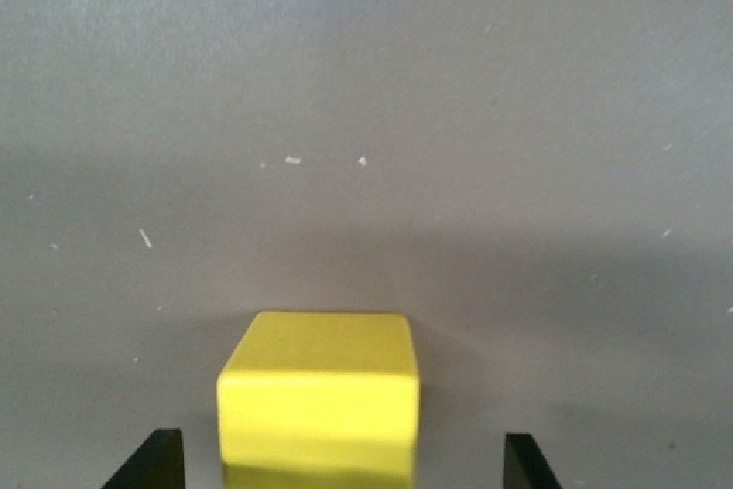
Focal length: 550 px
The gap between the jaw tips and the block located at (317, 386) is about 40 mm.
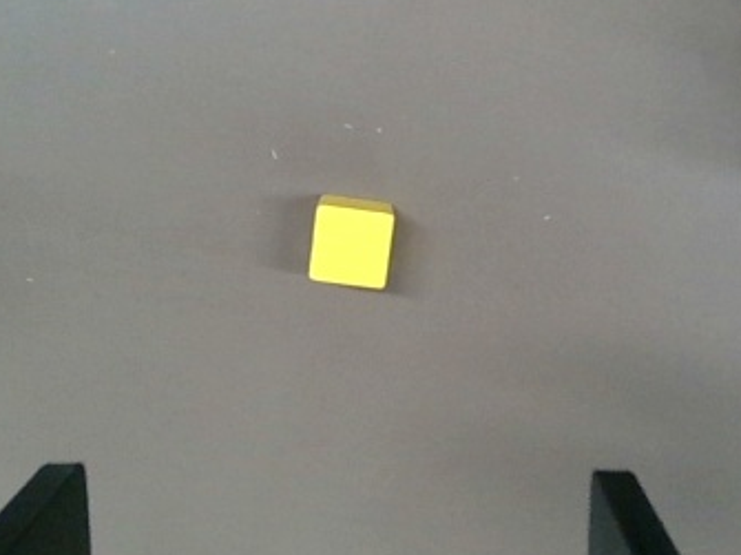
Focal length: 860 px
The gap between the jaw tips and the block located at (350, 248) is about 385 mm.
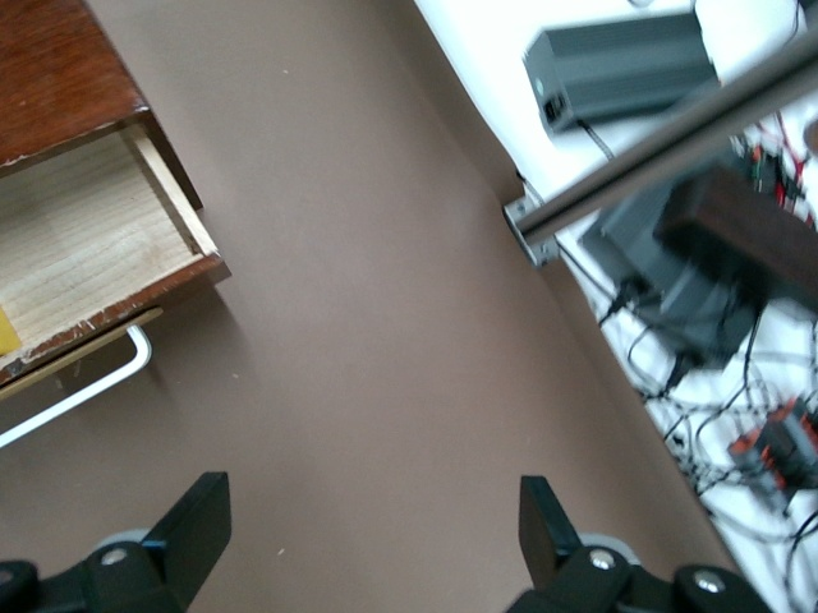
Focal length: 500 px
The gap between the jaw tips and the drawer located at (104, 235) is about 353 mm.
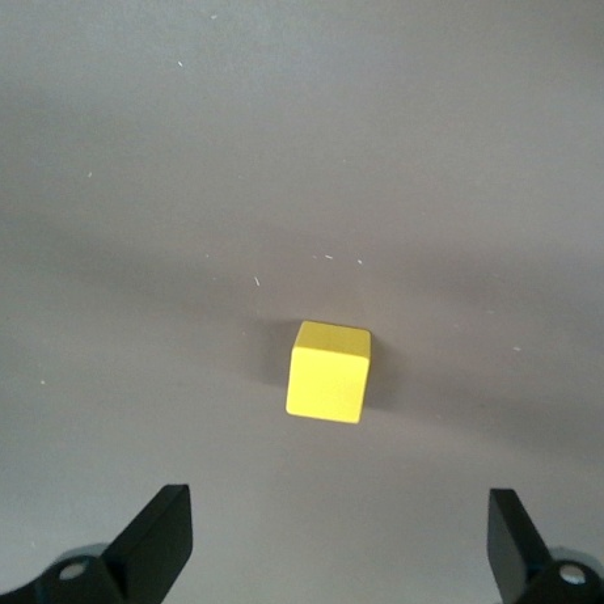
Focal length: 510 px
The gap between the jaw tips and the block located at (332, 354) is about 165 mm.
